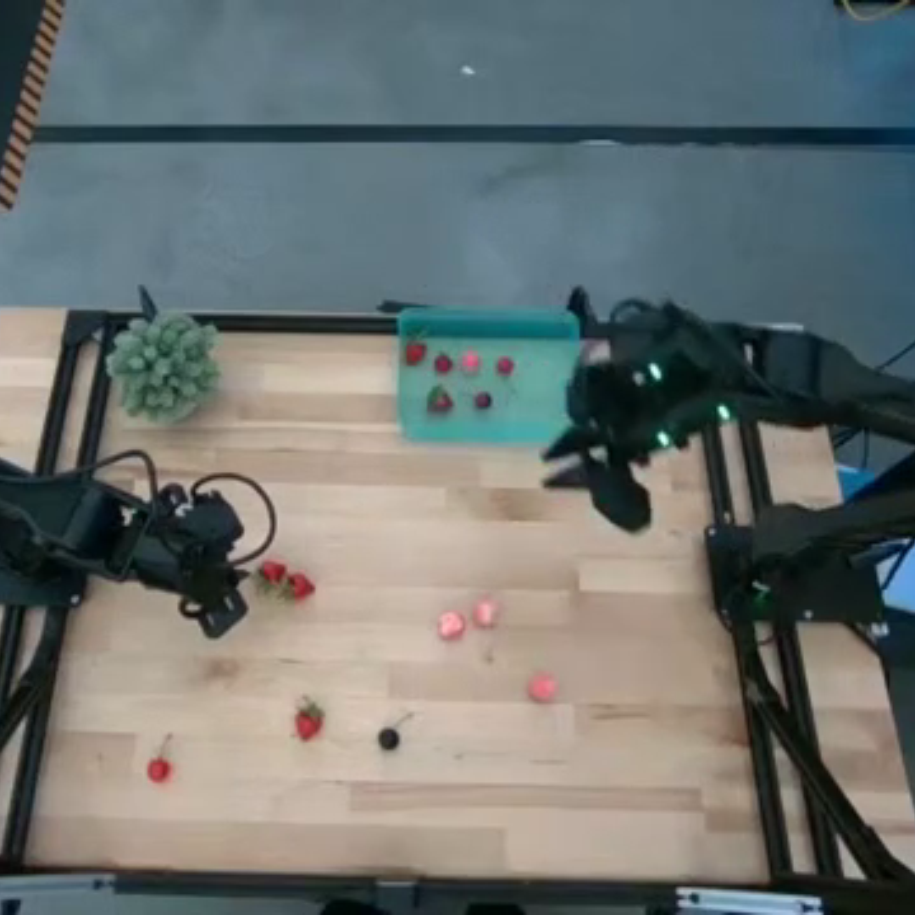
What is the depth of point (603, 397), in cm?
72.4
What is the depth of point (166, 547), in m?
0.754
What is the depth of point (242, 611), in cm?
86.1
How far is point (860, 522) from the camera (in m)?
0.832
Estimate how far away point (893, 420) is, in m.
0.651
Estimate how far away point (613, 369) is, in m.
0.812
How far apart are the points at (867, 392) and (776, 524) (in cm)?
29.9
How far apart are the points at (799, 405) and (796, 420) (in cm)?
1.8
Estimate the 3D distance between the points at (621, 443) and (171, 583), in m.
0.438
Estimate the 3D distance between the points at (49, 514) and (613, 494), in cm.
50.6
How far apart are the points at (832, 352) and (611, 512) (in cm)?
22.0
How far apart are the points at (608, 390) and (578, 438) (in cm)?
9.8
